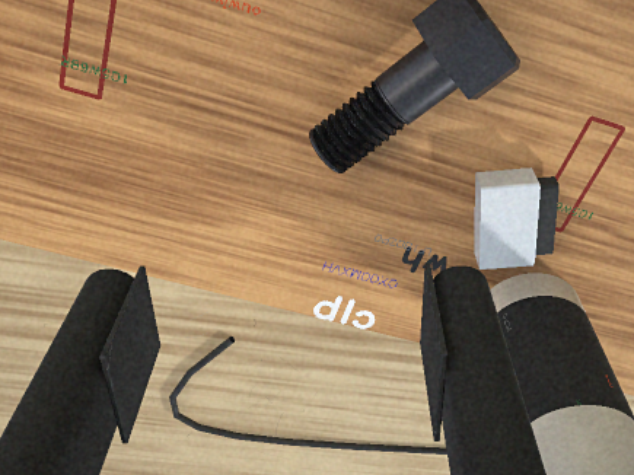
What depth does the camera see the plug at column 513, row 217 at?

around 25 centimeters

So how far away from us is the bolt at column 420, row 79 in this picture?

around 21 centimeters

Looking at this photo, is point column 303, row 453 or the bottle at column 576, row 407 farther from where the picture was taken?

point column 303, row 453

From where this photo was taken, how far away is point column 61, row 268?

around 29 centimeters

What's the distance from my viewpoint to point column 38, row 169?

around 26 centimeters

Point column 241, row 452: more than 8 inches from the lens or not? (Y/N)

Y

